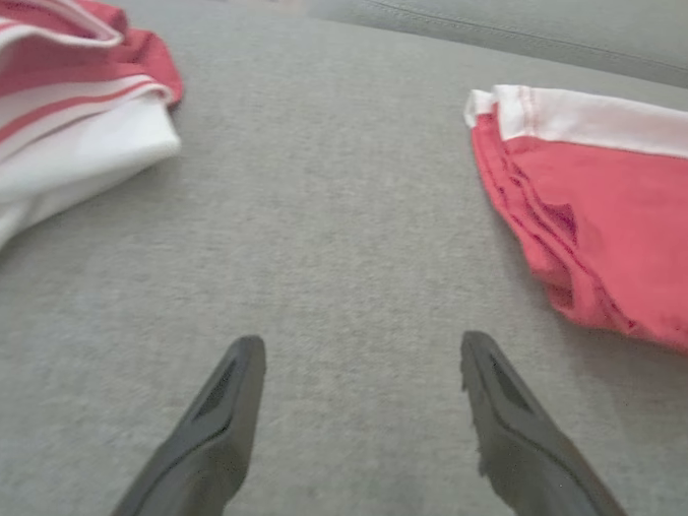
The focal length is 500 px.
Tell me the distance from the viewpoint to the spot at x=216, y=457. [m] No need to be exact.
0.08

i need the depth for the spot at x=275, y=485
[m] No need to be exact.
0.12

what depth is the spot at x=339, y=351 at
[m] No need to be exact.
0.15

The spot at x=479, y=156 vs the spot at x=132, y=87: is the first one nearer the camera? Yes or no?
no

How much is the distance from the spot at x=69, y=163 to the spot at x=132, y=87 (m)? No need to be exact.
0.04

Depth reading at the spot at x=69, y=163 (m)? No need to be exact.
0.16

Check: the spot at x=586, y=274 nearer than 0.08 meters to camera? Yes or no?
no

